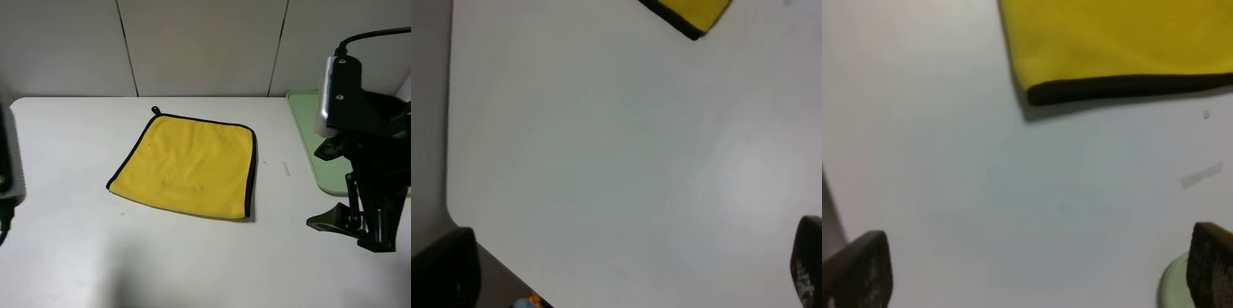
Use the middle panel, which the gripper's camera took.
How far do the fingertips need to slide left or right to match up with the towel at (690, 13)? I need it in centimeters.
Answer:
5.8 centimeters right
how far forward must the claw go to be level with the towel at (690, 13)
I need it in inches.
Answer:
10.0 inches
